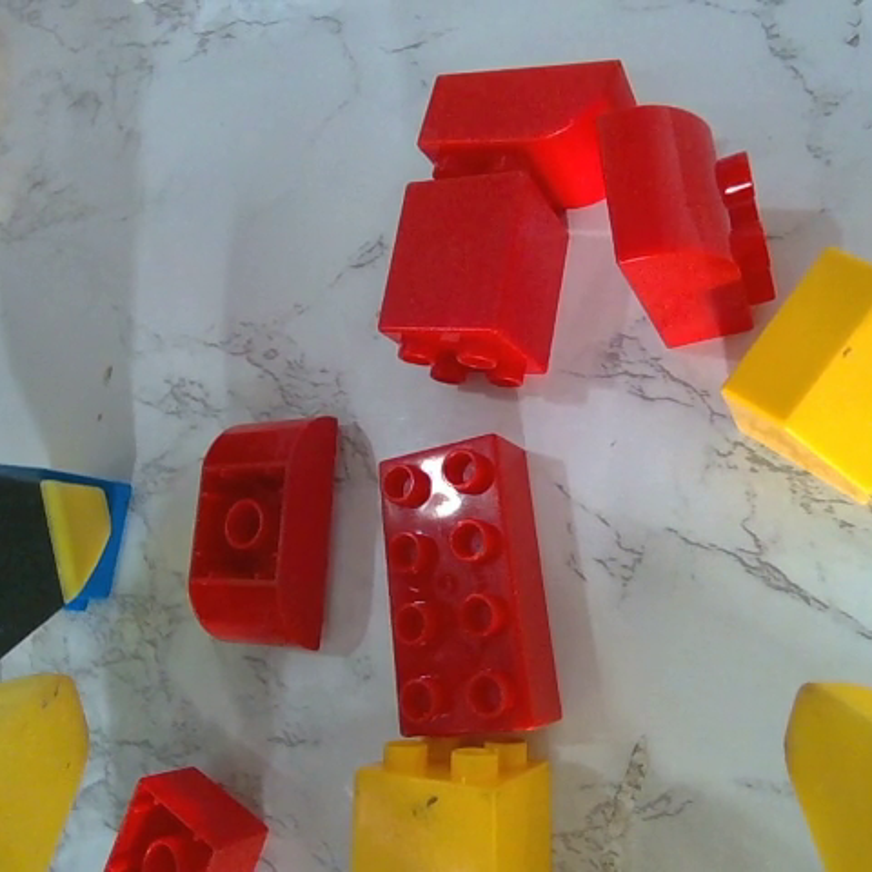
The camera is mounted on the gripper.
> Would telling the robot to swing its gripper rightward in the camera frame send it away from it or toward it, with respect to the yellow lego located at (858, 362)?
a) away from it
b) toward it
b) toward it
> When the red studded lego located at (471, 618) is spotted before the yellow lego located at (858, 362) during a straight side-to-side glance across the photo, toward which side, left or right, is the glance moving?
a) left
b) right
b) right
